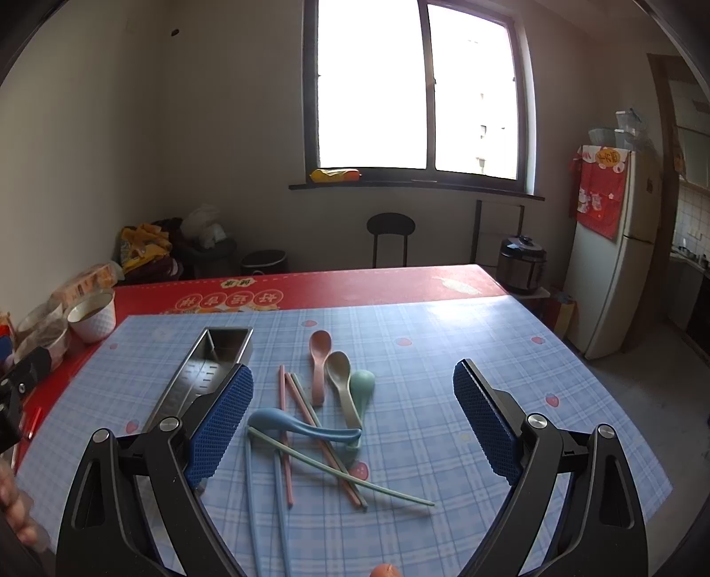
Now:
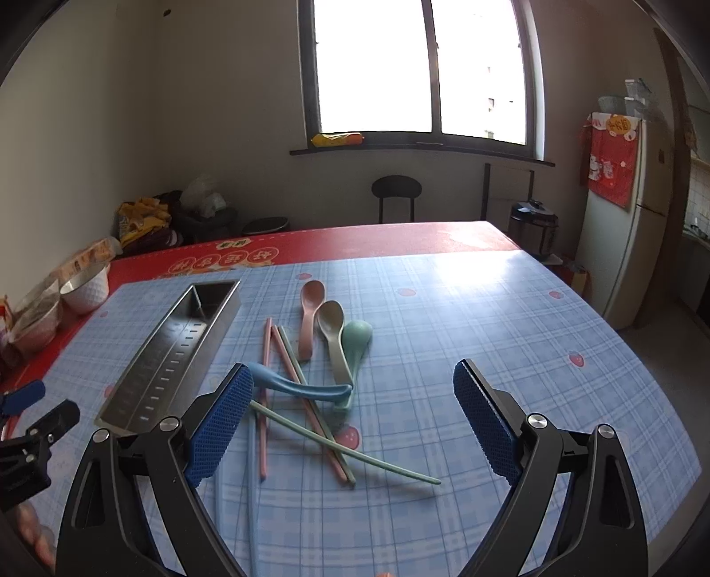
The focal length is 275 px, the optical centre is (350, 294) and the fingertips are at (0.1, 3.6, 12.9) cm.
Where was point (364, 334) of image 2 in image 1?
[368, 383]
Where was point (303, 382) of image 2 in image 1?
[318, 425]
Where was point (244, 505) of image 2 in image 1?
[276, 528]
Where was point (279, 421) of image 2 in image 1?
[300, 458]
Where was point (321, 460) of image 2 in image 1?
[338, 490]
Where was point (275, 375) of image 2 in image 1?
[293, 419]
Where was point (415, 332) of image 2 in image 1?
[412, 380]
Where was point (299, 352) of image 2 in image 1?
[313, 399]
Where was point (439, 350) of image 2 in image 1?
[433, 397]
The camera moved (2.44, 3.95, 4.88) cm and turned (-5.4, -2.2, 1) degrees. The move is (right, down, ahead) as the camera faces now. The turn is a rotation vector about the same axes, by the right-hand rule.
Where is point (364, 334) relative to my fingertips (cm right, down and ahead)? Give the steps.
In image 1: (368, 383)
Lens distortion: too large to triangulate
Depth ≈ 31.4 cm
Right of the camera = (x − centre x) × depth ÷ focal length = (364 − 350) × 31.4 ÷ 275 = 1.6 cm
Down from the camera = (y − centre y) × depth ÷ focal length = (334 − 294) × 31.4 ÷ 275 = 4.6 cm
Offset = (right, down, depth) − fingertips = (1.6, 4.6, 31.4) − (0.1, 3.6, 12.9) = (1.5, 1.0, 18.5) cm
Between the fingers? no
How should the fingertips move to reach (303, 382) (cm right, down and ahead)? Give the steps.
In image 1: (318, 425)
Lens distortion: small
With the camera's turn undone = (318, 425) rotated by (5.4, 2.2, -1) degrees = (332, 395)
Parallax in x = 332 − 303 = 29 px
Pixels from centre = 332 − 350 = -18 px
Depth = (focal length × move right − pixels from centre × move ahead) ÷ parallax = (275 × 2.44 − (-18) × 4.88) ÷ 29 = (671 − (-87.84)) ÷ 29 = 758.84 ÷ 29 = 26.2 cm
Right of the camera ≈ -4.6 cm
Down from the camera ≈ 8.8 cm
Offset = (right, down, depth) − fingertips = (-4.6, 8.8, 26.2) − (0.1, 3.6, 12.9) = (-4.7, 5.2, 13.3) cm
Between the fingers? no
